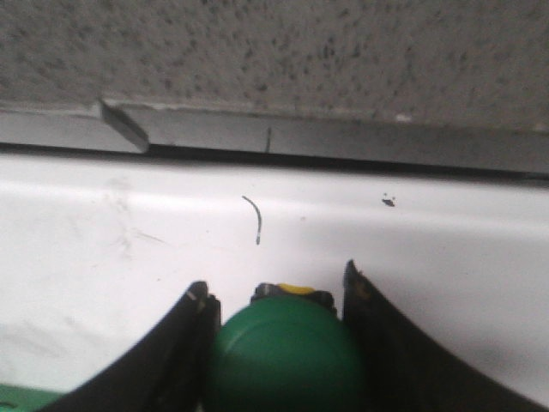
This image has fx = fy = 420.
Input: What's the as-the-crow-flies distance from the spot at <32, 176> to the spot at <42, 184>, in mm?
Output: It's about 8 millimeters.
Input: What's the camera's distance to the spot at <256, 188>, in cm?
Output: The depth is 23.3 centimeters.
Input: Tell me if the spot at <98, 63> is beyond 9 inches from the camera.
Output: no
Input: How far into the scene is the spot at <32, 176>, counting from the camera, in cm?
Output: Depth: 24.5 centimeters.
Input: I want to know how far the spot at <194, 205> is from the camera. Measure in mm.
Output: I'd say 234 millimeters.
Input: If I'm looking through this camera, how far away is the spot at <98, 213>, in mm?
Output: That's 237 millimeters.
